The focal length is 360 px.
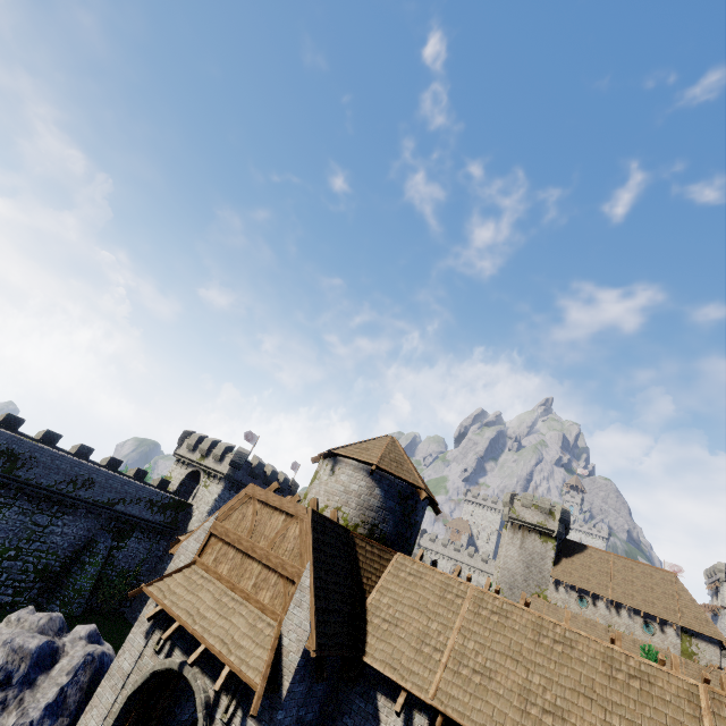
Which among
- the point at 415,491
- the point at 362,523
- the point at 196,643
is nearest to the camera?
the point at 196,643

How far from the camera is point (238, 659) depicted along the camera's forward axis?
31.5 ft

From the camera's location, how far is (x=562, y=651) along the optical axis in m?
10.6

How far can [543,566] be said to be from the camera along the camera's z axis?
45.0 metres

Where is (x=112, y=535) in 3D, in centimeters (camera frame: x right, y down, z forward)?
(-2227, 1540, 3231)

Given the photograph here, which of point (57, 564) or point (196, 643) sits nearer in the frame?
point (196, 643)

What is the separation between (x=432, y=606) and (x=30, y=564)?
107 ft

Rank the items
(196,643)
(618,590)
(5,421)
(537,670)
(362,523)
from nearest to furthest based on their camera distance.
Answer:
(537,670) → (196,643) → (362,523) → (5,421) → (618,590)

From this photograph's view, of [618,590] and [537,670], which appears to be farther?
[618,590]

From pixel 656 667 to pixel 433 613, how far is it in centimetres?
605

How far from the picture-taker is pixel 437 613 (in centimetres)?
1207

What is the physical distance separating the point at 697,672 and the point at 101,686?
4937 centimetres

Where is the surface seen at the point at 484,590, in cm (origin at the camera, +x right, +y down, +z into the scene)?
(420, 784, 1251)

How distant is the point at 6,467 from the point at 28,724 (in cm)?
2204

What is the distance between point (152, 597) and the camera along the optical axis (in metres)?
11.6

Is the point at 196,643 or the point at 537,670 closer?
the point at 537,670

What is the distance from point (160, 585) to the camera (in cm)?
1199

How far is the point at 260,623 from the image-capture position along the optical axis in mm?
10391

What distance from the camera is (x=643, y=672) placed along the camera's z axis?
9.88 meters

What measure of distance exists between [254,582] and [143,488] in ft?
92.9

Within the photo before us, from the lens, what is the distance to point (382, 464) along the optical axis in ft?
51.9

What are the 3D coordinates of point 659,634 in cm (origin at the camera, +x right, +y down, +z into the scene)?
(3082, 2823, 3772)

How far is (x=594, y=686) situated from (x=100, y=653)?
644 inches
